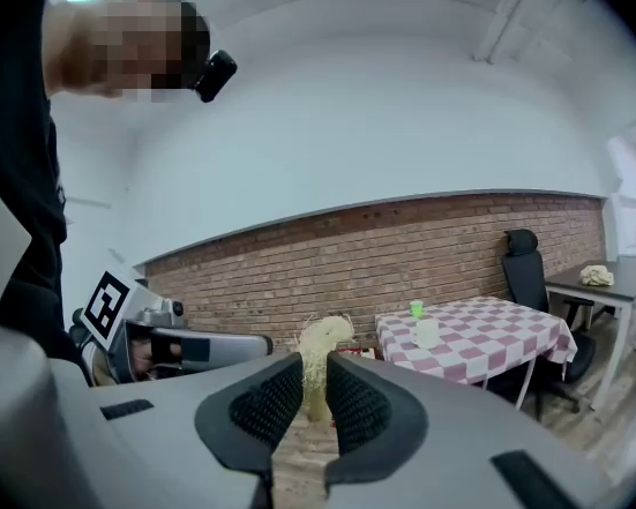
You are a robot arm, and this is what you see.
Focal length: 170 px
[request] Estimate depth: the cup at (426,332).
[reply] The distance from the camera to the cup at (426,332) is 58.1 centimetres.
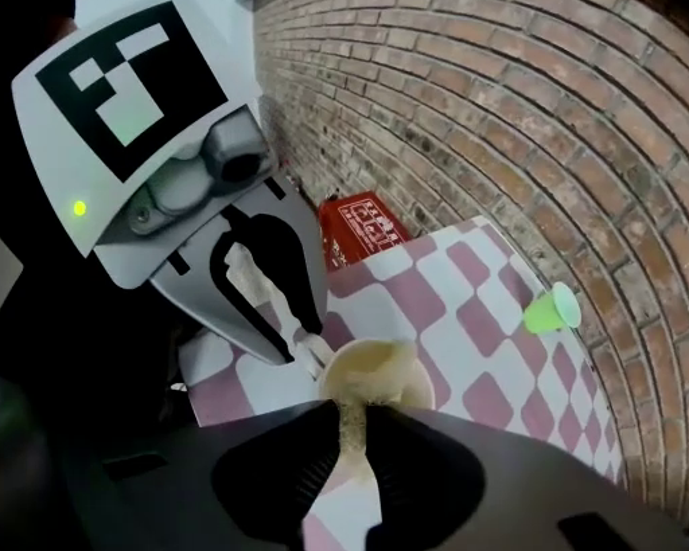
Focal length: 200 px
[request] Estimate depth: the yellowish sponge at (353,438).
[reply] The distance from the camera to the yellowish sponge at (353,438) is 9.6 centimetres.
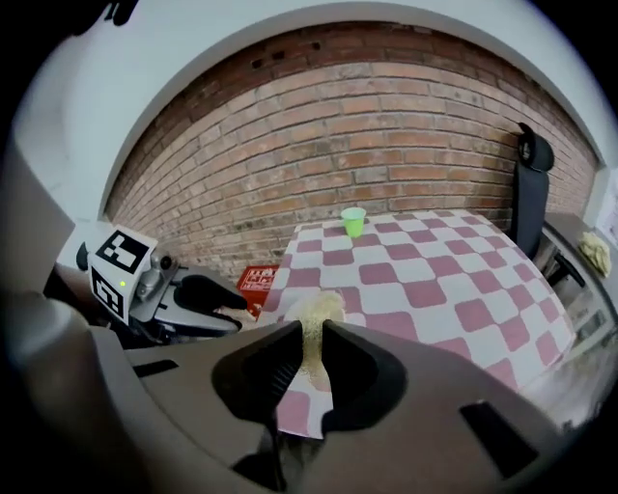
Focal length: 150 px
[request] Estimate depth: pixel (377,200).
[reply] The distance from the camera to pixel (377,200) is 52.3 centimetres.
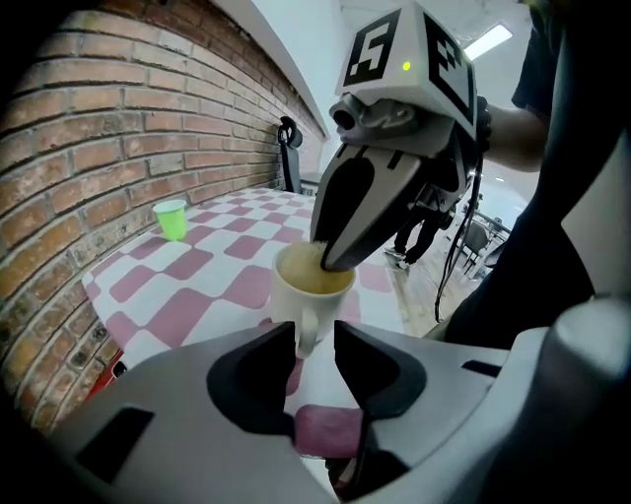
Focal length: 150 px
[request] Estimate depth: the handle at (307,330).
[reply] The distance from the camera to the handle at (307,330) is 12.0 centimetres.
